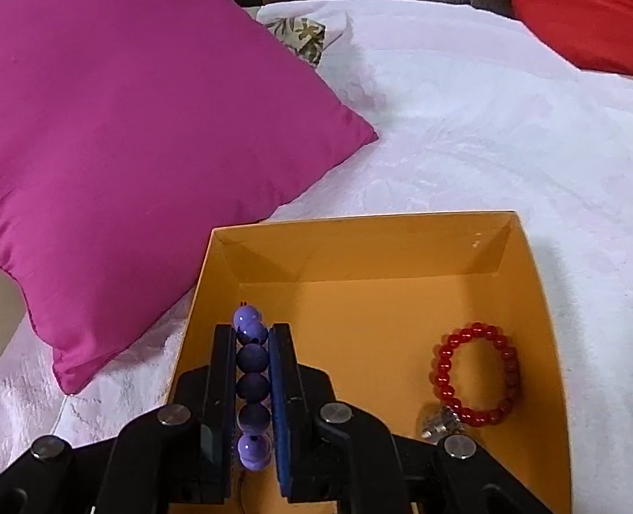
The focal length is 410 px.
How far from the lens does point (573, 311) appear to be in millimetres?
257

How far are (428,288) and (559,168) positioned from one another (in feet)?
0.758

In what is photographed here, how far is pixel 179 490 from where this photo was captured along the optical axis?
0.063 metres

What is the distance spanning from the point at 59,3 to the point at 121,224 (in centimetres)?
19.9

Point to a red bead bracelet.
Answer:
[474,383]

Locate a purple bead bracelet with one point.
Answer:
(251, 390)

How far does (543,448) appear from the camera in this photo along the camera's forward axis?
174 millimetres

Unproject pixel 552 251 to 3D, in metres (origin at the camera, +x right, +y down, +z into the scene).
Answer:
(0.198, -0.001, 0.295)

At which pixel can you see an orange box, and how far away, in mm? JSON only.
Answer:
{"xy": [362, 235], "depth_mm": 260}

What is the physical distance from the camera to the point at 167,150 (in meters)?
0.261

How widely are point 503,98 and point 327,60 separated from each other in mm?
245

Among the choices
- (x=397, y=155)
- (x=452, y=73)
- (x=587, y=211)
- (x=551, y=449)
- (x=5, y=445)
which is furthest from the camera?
(x=452, y=73)

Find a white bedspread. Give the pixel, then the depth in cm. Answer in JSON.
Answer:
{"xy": [576, 149], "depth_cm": 39.2}

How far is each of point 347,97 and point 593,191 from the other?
333 mm

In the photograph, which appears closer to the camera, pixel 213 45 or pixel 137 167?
pixel 137 167

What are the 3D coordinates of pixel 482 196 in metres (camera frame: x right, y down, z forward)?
(0.155, -0.053, 0.349)

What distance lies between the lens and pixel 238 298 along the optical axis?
29.5 centimetres

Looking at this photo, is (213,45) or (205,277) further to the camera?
(213,45)

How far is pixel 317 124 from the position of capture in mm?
378

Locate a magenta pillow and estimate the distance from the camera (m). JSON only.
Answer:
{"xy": [101, 136], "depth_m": 0.231}

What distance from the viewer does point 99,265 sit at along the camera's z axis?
0.235 meters

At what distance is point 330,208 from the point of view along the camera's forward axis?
36.0 cm
